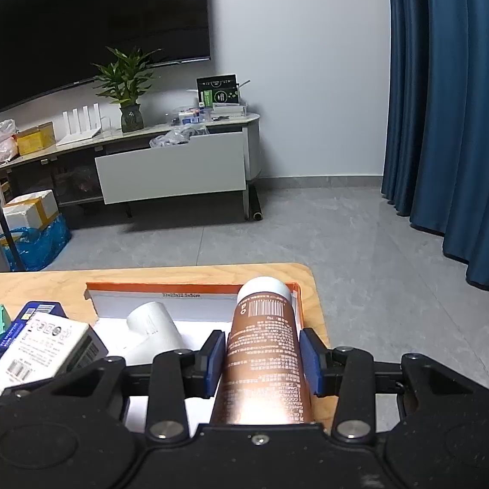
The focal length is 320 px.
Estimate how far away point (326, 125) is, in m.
1.59
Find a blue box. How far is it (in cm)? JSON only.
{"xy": [21, 318], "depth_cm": 29.2}
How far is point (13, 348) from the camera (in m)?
0.15
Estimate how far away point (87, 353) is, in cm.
15.1
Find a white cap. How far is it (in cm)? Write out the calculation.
Pixel: (261, 283)
Edge pixels: (240, 290), (289, 289)
Span in pixels = sqrt((289 - 240)^2 + (290 - 289)^2) = 49 px
Actual span ≈ 2.6 cm
Depth = focal length * actual span / span in pixels = 320 * 2.6 / 49 = 17.0 cm
